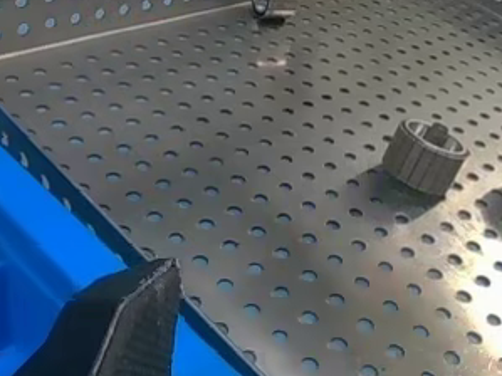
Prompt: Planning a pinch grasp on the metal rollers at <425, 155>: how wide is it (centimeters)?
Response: 3.4 cm

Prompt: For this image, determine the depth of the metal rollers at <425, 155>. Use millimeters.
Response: 294 mm

